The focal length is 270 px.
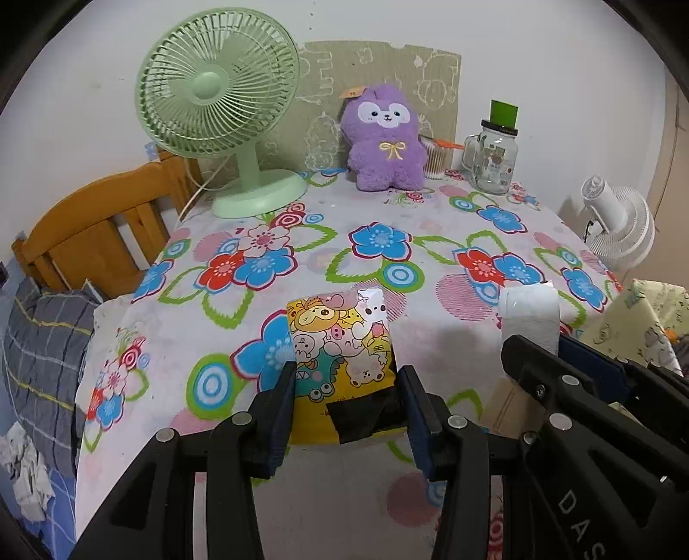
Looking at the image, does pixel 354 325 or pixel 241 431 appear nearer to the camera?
pixel 241 431

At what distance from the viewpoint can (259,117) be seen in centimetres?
25.8

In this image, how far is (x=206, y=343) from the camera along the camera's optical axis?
21.2cm

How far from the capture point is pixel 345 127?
38.7 centimetres

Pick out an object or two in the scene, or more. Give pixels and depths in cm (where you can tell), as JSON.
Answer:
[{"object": "glass jar mug", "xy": [495, 160]}, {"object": "flowered table", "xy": [302, 241], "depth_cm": 31.3}, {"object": "purple plush toy", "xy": [386, 140], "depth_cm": 36.5}, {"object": "green desk fan", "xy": [220, 112], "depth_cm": 22.4}, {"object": "wooden chair", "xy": [95, 228]}]

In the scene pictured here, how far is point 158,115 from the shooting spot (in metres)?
0.204

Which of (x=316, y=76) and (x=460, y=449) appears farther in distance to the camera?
(x=316, y=76)

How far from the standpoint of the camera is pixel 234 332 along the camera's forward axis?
0.721 ft

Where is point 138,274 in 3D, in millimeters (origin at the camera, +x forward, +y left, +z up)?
(588, 605, 77)

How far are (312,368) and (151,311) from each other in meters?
0.245

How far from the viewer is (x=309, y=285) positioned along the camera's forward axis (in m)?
0.259

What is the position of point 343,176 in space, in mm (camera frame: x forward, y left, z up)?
(468, 7, 239)

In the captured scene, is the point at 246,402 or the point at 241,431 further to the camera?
the point at 246,402

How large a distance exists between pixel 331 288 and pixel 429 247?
12.9 centimetres

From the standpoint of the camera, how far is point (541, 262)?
0.280 metres

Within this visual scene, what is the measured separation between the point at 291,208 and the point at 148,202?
0.384 meters

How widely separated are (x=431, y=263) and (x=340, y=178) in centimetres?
28.1

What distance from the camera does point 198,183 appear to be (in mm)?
462
